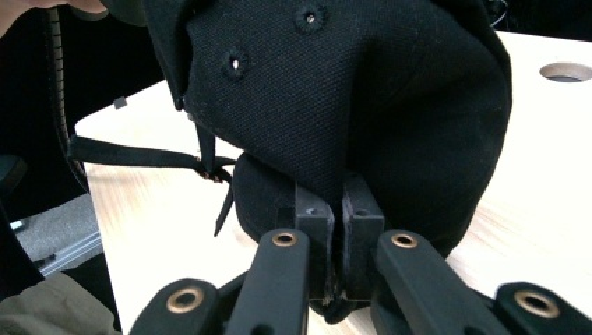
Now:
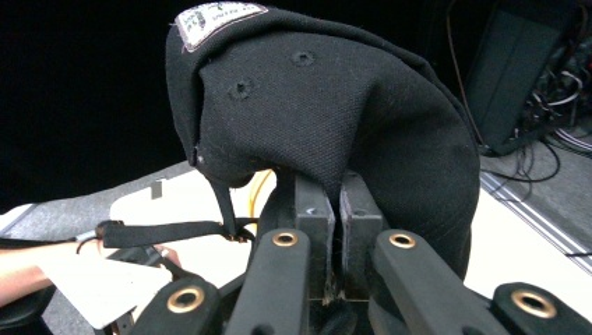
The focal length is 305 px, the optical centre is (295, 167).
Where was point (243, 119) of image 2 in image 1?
moved
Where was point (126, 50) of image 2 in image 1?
[75, 36]
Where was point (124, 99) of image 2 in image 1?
[83, 90]
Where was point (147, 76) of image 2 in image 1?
[101, 62]
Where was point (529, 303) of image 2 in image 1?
on the gripper
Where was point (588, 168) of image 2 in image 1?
hidden
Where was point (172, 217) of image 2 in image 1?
[139, 113]
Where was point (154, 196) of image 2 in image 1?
[119, 107]
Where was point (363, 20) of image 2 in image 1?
out of view
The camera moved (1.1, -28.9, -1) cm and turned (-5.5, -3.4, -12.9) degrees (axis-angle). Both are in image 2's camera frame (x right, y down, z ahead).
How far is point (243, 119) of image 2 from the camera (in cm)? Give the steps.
In image 1: it moved, so can't triangulate
Depth: about 8.9 cm
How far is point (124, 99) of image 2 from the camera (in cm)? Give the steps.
In image 1: (83, 90)
Lens distortion: small
Without the rotation = (83, 90) rotated by (5.5, 3.4, 12.9) degrees = (127, 18)
Disparity in y = 18 - 99 = -81 px
Pixels from centre = 18 - 167 = -149 px
Depth = (focal length * move down - pixels from centre * move ahead) / disparity = (305 * (-28.9) - (-149) * (-1)) / (-81) = (-8814.5 - 149) / (-81) = -8963.5 / (-81) = 110.7 cm
